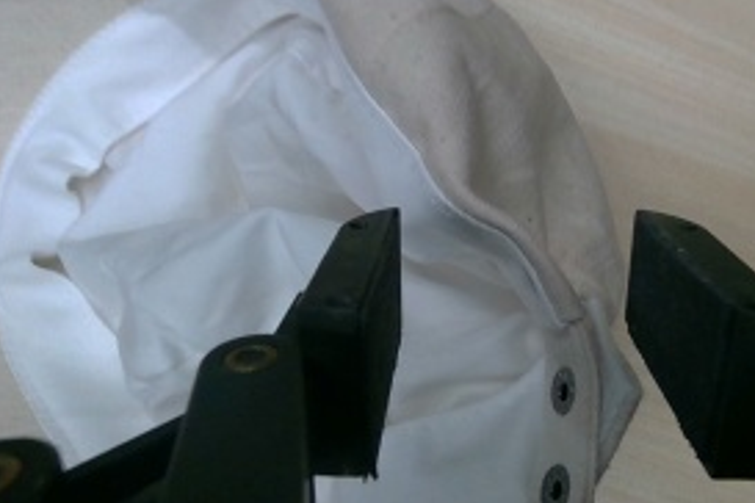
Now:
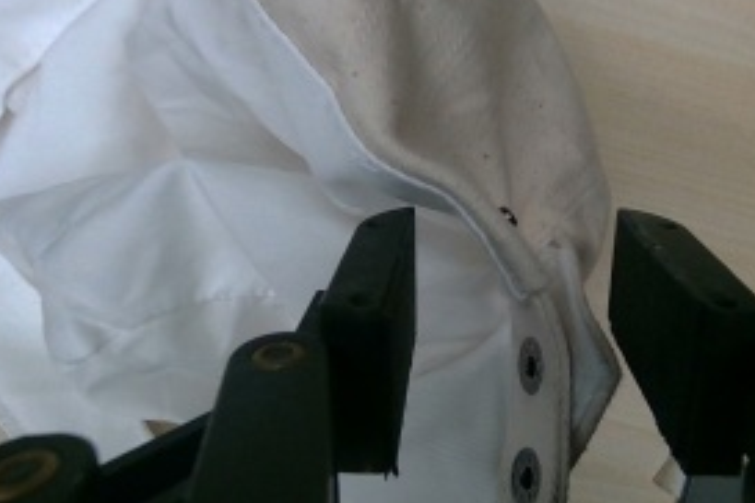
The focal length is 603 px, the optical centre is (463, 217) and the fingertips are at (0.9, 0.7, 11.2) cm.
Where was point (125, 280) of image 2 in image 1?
[208, 307]
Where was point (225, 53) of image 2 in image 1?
[315, 126]
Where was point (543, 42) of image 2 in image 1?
[573, 138]
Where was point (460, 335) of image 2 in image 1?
[496, 375]
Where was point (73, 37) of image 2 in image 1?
[177, 107]
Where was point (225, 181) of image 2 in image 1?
[304, 230]
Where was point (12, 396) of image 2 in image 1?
[68, 419]
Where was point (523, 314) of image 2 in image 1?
[559, 344]
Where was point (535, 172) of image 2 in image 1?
[566, 239]
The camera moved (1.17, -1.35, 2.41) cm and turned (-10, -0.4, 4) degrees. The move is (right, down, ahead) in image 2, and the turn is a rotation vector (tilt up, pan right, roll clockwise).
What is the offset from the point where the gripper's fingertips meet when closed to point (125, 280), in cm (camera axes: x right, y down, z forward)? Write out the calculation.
In image 1: (208, 307)
Lens distortion: small
Without the rotation = (208, 307) rotated by (10, 0.4, -4) degrees = (219, 218)
Parallax in x = 219 - 125 = 94 px
Pixels from centre = 219 - 463 = -244 px
Depth = (focal length * move right - pixels from centre * move ahead) / parallax = (603 * 1.17 - (-244) * 2.41) / 94 = (705.51 - (-588.04)) / 94 = 1293.55 / 94 = 13.8 cm
Right of the camera = (x - centre x) * depth / focal length = (125 - 463) * 13.8 / 603 = -7.7 cm
Down from the camera = (y - centre y) * depth / focal length = (280 - 217) * 13.8 / 603 = 1.4 cm
Offset = (right, down, depth) - fingertips = (-7.7, 1.4, 13.8) - (0.9, 0.7, 11.2) = (-8.6, 0.7, 2.6) cm
Would the fingertips close on that exact spot? no
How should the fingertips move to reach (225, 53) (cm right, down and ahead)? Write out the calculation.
In image 1: (315, 126)
Lens distortion: small
Without the rotation = (315, 126) rotated by (10, 0.4, -4) degrees = (303, 26)
Parallax in x = 303 - 225 = 78 px
Pixels from centre = 303 - 463 = -160 px
Depth = (focal length * move right - pixels from centre * move ahead) / parallax = (603 * 1.17 - (-160) * 2.41) / 78 = (705.51 - (-385.6)) / 78 = 1091.11 / 78 = 14.0 cm
Right of the camera = (x - centre x) * depth / focal length = (225 - 463) * 14.0 / 603 = -5.5 cm
Down from the camera = (y - centre y) * depth / focal length = (53 - 217) * 14.0 / 603 = -3.8 cm
Offset = (right, down, depth) - fingertips = (-5.5, -3.8, 14.0) - (0.9, 0.7, 11.2) = (-6.4, -4.5, 2.8) cm
Would the fingertips close on that exact spot? no
